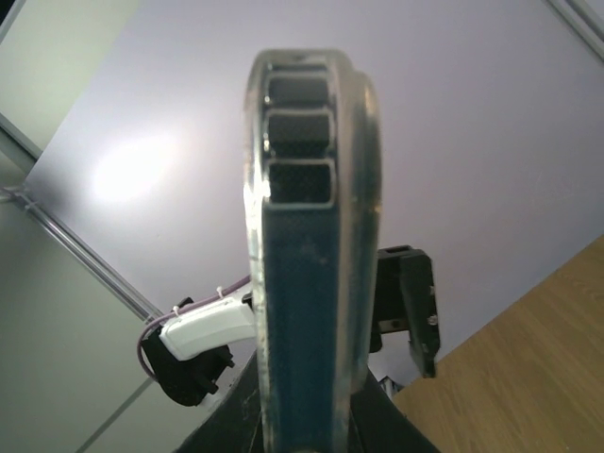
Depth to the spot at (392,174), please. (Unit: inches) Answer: 29.0 in
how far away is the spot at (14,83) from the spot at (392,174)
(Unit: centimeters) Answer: 84.7 cm
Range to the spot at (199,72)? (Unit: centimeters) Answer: 73.9 cm
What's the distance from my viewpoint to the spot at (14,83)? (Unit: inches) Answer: 31.9 in
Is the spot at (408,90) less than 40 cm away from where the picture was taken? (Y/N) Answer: N
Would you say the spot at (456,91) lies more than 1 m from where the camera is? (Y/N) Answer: N
